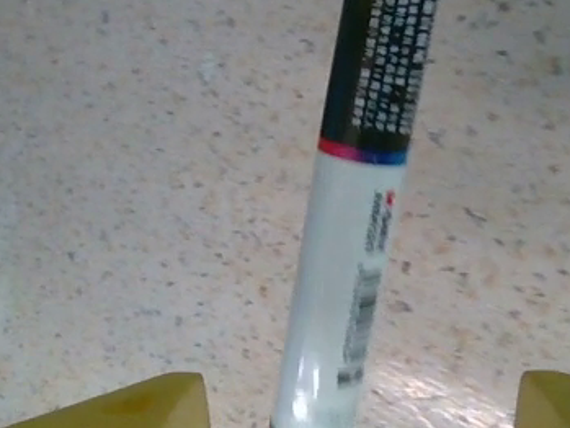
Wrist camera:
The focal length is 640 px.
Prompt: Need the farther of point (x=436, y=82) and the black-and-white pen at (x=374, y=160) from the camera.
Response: Point (x=436, y=82).

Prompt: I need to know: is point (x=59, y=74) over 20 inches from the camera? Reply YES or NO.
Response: NO.

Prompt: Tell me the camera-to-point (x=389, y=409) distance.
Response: 7.5 inches.

